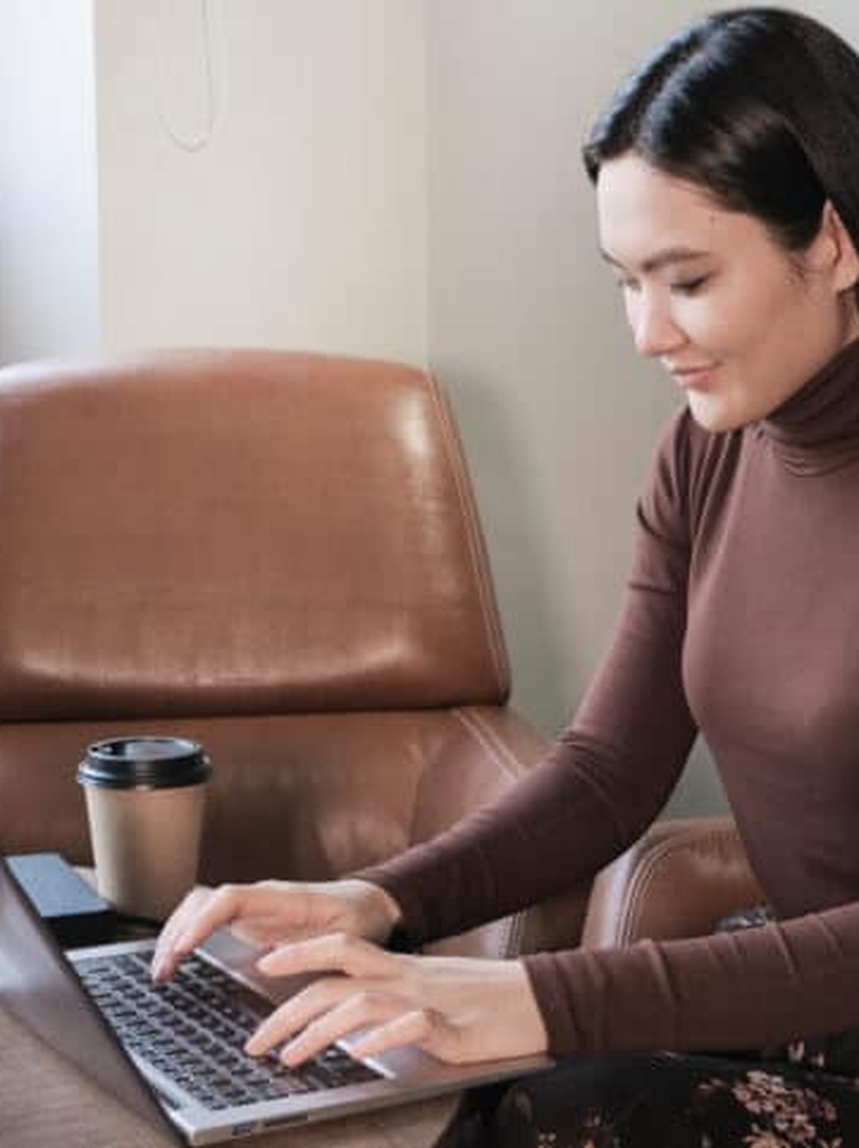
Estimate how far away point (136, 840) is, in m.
1.60
